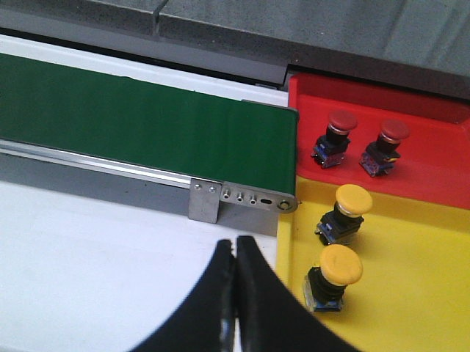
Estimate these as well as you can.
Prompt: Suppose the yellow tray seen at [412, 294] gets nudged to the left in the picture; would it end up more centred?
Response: yes

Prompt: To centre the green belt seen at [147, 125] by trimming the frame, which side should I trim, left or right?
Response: right

